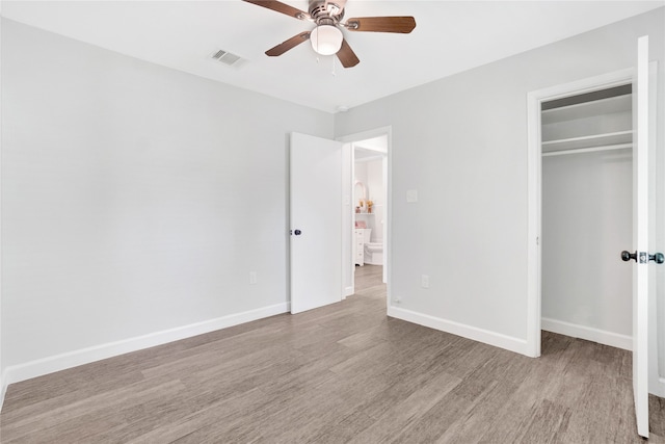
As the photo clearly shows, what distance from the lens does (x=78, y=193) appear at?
2439 millimetres

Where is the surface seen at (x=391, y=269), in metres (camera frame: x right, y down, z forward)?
(0.67, 0.54, 3.57)

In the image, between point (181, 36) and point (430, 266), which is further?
point (430, 266)

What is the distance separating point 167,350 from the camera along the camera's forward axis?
8.91 feet

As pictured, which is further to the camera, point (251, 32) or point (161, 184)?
point (161, 184)

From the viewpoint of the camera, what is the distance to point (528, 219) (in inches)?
102

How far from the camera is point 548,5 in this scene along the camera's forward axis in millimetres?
2045

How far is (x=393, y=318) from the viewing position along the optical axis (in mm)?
3516

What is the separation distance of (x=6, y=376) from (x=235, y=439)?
1788 millimetres

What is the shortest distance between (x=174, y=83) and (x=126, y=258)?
1.64 m

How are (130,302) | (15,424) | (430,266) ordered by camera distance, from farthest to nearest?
(430,266), (130,302), (15,424)

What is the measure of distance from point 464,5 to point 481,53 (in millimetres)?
732

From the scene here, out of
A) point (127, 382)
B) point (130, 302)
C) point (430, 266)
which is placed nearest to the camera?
point (127, 382)

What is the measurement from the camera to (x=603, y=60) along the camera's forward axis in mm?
2256

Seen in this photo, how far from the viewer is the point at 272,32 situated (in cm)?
236

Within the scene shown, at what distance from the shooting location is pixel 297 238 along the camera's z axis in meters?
3.73

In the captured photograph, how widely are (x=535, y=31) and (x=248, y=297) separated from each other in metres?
3.50

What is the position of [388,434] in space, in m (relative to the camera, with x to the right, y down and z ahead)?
(0.30, 1.13, 1.67)

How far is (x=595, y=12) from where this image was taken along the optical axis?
82.8 inches

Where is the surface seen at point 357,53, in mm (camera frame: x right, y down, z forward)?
(217, -1432, 2668)

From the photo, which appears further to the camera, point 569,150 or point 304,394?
point 569,150

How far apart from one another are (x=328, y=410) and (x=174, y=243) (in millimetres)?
2011

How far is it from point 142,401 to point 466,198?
3.00 metres
